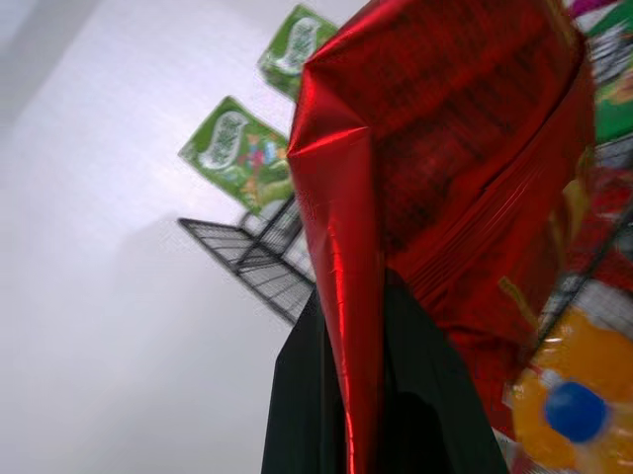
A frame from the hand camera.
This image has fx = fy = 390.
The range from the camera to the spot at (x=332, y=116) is 75 mm.
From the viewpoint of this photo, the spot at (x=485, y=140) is 110 mm away.
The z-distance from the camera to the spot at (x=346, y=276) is 66 mm.
